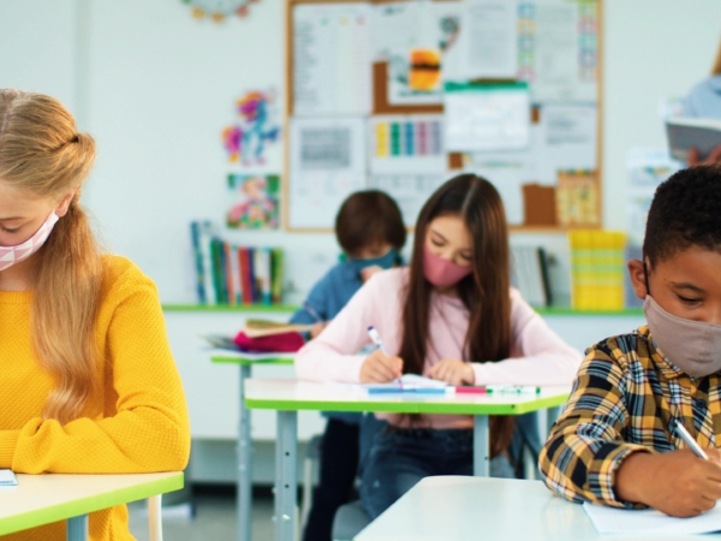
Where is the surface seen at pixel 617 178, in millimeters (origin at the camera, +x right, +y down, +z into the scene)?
(1169, -419, 4642)

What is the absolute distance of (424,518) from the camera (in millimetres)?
1142

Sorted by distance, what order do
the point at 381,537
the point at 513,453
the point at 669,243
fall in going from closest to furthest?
1. the point at 381,537
2. the point at 669,243
3. the point at 513,453

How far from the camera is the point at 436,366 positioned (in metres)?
2.46

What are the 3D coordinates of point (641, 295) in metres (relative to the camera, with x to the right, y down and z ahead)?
(0.41, 0.04, 1.49)

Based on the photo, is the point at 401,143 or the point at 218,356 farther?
the point at 401,143

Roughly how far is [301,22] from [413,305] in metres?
2.52

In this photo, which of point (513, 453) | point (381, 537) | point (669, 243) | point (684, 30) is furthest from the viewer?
point (684, 30)

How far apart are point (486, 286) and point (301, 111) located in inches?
95.0

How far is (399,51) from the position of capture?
4.77m

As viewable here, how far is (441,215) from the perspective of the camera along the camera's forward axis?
2711 mm

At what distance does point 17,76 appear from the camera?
4.85m

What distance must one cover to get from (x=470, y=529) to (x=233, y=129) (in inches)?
156

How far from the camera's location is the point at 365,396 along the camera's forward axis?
221 centimetres

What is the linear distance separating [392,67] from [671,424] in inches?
140

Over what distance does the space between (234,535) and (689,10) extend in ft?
9.98

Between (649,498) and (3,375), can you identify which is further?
(3,375)

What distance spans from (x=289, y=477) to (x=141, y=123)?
299cm

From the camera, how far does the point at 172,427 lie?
4.82 ft

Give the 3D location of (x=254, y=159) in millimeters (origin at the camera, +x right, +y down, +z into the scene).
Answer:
(-515, -538, 4874)

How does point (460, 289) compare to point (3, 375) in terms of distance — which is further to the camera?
point (460, 289)

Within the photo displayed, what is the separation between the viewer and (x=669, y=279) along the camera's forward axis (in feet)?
4.56

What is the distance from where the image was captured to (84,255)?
1644mm
